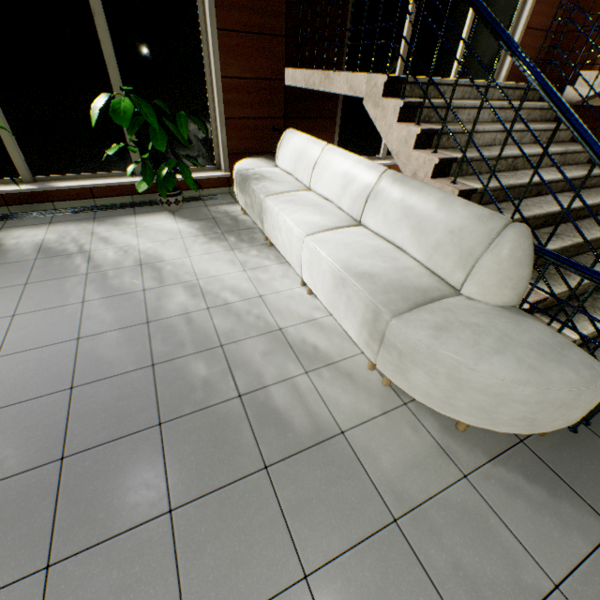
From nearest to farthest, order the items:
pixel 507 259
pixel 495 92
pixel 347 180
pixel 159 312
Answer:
pixel 507 259 < pixel 159 312 < pixel 347 180 < pixel 495 92

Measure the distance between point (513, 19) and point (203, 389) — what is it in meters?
8.57

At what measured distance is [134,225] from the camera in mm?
3990

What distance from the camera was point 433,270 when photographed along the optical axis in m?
2.19

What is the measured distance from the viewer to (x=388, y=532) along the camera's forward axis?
1459mm

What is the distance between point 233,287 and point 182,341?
816 mm

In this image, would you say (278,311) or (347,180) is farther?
(347,180)

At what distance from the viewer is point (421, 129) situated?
2.62 m

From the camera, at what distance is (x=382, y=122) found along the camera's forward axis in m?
2.98

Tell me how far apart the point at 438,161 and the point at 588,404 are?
1987 millimetres

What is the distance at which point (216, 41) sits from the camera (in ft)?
13.0

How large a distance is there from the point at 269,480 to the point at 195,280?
2060mm

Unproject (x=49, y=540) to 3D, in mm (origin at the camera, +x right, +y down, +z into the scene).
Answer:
(-1146, 1099, 1371)

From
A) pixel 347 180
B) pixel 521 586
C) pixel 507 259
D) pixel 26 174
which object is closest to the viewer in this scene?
pixel 521 586

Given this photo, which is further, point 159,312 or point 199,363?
point 159,312

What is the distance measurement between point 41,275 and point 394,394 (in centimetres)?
348

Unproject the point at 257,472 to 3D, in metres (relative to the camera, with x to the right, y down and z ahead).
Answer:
(-0.23, 0.95, 1.64)

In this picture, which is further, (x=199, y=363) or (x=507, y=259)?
(x=199, y=363)

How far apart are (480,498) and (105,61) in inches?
226

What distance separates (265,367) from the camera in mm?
2225

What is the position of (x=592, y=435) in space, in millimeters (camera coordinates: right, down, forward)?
(1872, 868, 1923)

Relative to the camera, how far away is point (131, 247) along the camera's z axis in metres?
3.52

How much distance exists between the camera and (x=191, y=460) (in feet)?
5.50
